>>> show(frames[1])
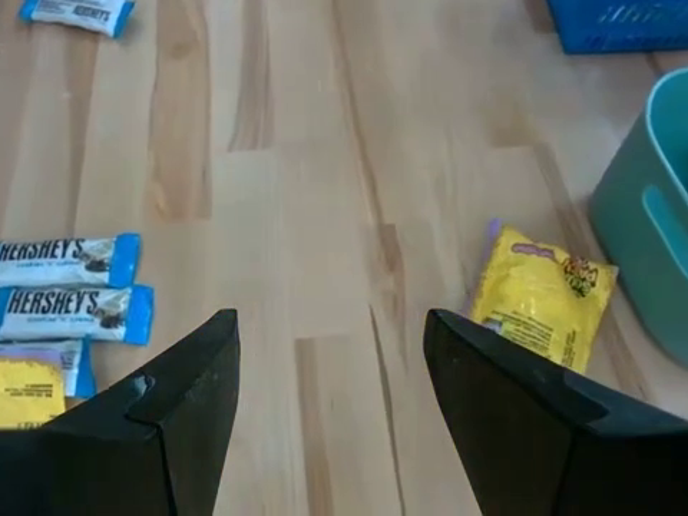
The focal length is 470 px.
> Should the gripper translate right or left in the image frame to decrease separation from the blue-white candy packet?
left
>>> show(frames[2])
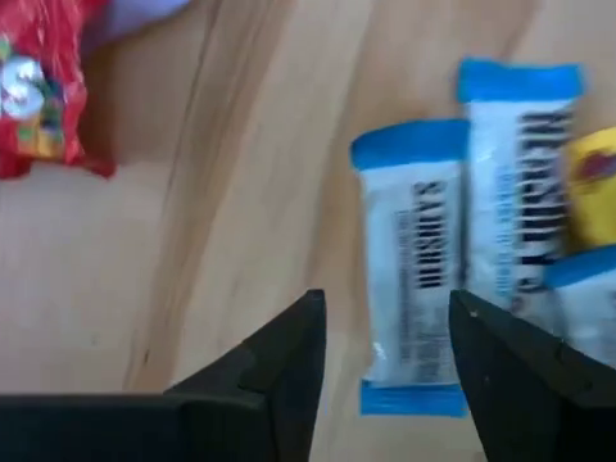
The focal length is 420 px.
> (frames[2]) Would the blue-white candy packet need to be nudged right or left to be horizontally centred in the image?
left
